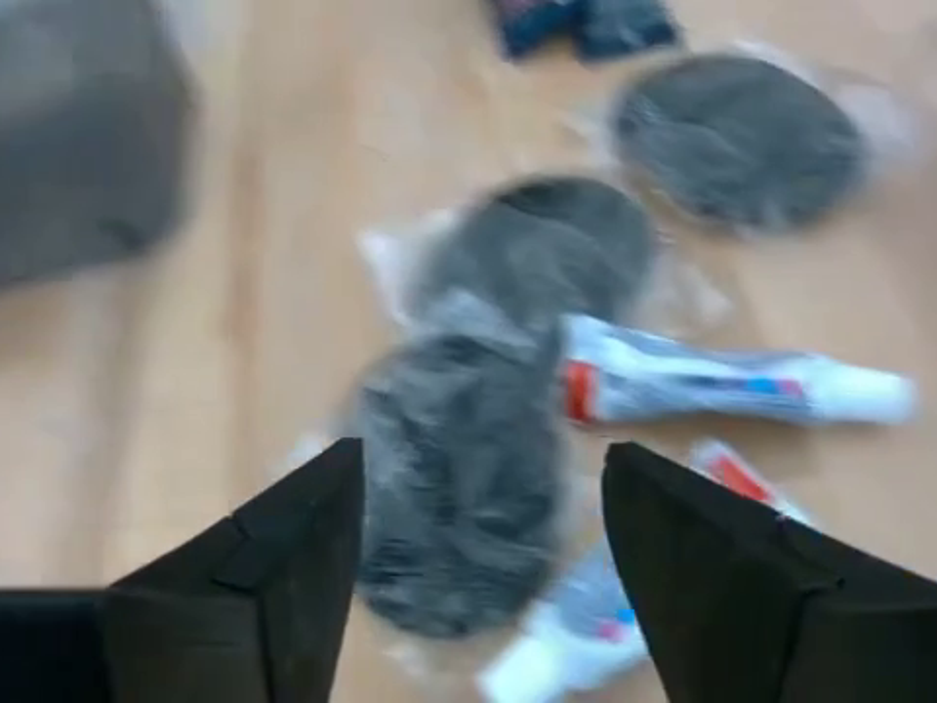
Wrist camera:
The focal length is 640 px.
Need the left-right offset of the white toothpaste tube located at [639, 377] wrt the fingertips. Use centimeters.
Right: 5.6 cm.
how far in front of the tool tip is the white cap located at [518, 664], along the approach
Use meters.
0.034 m.
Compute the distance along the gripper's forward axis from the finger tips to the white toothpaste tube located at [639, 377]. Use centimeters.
8.1 cm.
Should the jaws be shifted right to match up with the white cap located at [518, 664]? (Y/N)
Y.
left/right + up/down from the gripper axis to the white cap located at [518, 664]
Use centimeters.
Right: 1.6 cm; down: 8.2 cm.
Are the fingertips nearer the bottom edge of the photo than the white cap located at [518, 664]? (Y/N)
N.
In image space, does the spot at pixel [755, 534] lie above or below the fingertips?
Below.
